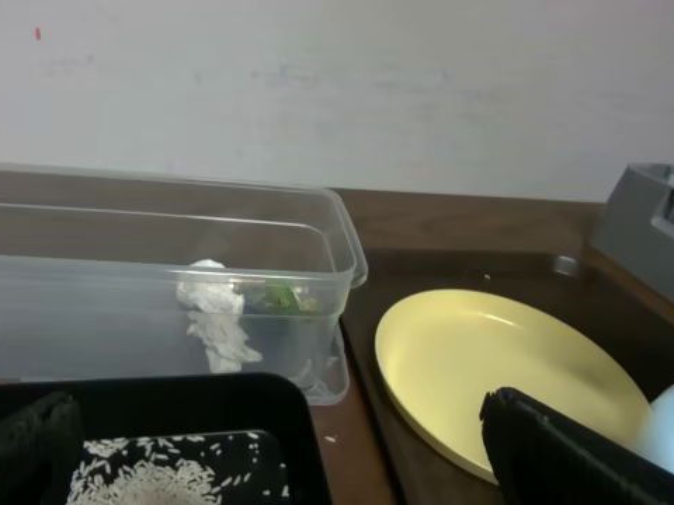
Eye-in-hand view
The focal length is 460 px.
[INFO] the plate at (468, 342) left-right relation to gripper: Right.
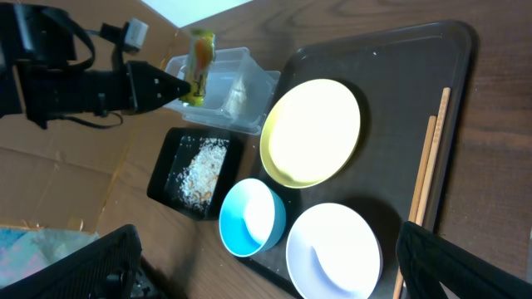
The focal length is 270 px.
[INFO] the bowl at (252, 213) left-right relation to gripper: Left.
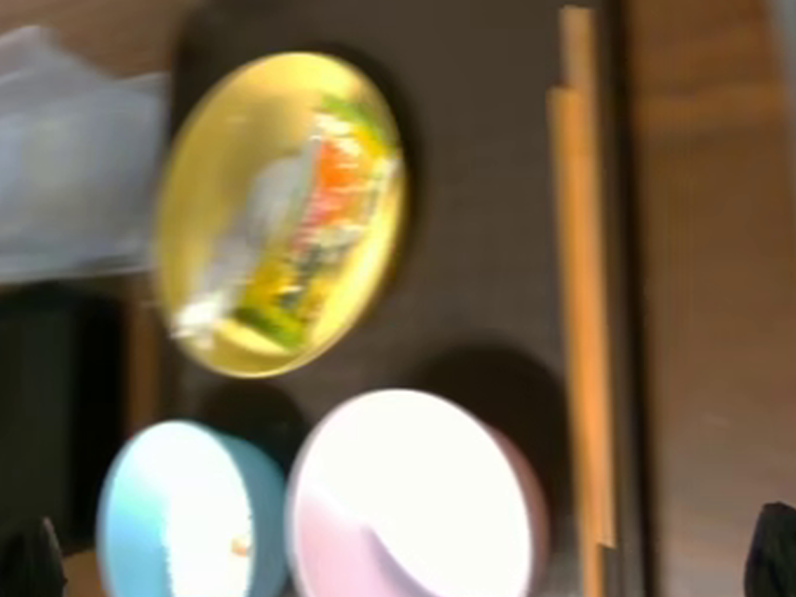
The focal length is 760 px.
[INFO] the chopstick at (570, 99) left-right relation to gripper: Right.
